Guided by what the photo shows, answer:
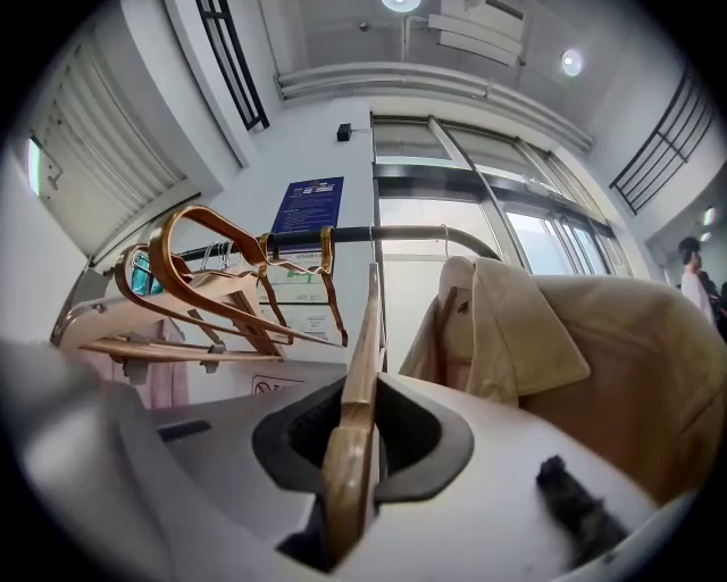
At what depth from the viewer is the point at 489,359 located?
111 millimetres

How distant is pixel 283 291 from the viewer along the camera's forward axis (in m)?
0.563

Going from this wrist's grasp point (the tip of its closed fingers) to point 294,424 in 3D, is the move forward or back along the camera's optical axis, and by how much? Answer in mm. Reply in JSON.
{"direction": "back", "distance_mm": 57}

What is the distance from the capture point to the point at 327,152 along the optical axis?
94.0cm

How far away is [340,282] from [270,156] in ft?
4.185

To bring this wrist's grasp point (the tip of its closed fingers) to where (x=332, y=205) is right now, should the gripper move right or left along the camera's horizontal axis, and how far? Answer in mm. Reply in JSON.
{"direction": "left", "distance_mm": 141}

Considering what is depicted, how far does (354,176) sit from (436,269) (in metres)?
0.682

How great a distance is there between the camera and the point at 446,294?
25.2cm

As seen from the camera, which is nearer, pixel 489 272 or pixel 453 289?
pixel 489 272

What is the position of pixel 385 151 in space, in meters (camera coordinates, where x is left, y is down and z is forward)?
(-0.257, -1.733, 1.818)

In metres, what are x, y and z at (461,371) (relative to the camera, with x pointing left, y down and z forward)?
(-0.136, 0.115, 0.209)

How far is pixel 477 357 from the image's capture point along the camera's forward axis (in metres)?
0.124

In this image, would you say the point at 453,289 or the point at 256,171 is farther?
the point at 256,171

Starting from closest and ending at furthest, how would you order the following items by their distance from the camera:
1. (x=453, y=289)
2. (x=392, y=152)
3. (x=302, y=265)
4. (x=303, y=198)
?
(x=453, y=289)
(x=302, y=265)
(x=303, y=198)
(x=392, y=152)

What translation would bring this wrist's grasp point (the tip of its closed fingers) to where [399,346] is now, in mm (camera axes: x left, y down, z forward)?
(-167, 215, 669)

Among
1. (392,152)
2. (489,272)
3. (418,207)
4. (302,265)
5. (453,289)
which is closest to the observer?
(489,272)

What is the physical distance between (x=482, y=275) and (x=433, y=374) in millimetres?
187

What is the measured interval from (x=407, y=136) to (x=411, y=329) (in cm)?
276.9

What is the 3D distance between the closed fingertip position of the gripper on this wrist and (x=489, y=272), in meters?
0.143

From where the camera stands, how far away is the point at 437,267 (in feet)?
3.095

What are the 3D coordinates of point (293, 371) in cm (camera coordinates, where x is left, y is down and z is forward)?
(23.1, 26.4, 49.8)

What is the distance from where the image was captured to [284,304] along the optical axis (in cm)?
54.3

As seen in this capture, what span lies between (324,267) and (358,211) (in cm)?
52.3

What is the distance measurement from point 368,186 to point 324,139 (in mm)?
773

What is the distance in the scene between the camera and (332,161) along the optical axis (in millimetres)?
886

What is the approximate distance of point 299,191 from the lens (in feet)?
2.557

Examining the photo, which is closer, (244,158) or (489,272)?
(489,272)
